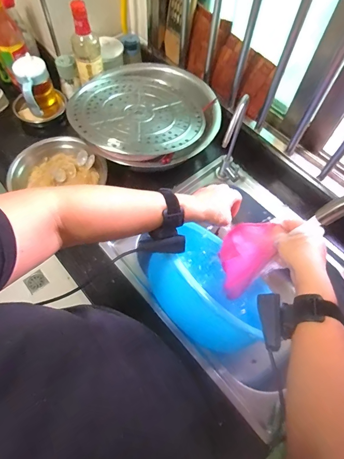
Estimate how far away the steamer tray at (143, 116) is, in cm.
71.9
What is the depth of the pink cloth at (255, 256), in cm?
61.9
